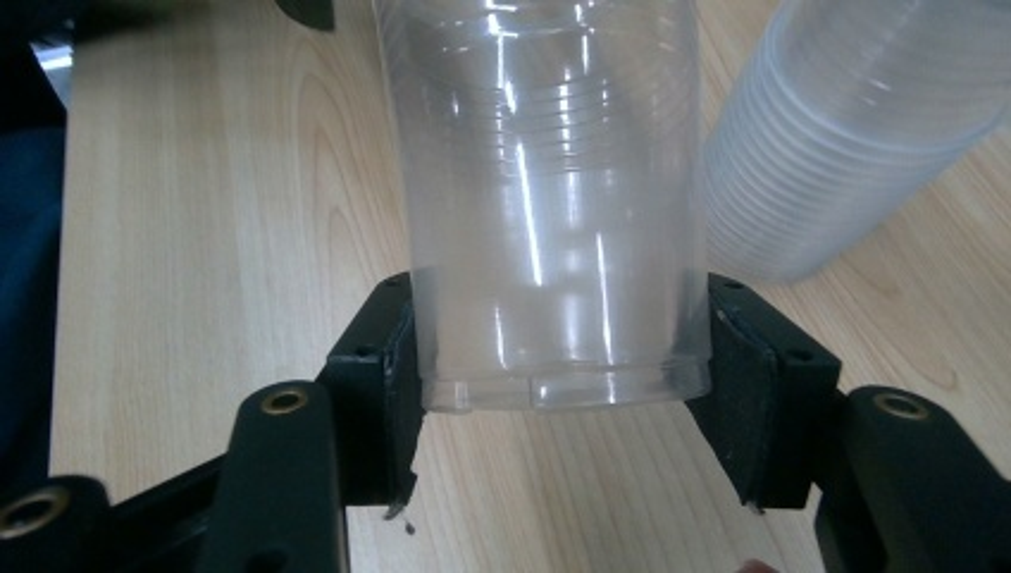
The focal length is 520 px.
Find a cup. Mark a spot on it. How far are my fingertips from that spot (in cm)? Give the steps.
Where the fingertips would meet: at (545, 325), depth ≈ 11.2 cm
Cup: at (554, 201), depth ≈ 7.8 cm
Forward = object depth − fingertip depth = 7.8 − 11.2 = -3.4 cm
Right of the fingertips ≈ -0.1 cm
Down from the fingertips ≈ -2.1 cm
Total distance = √(forward² + right² + down²) = √((-3.4)² + (-0.1)² + (-2.1)²) = 4.0 cm
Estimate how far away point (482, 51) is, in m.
0.077
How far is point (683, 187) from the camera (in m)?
0.083
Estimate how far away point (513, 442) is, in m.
0.199
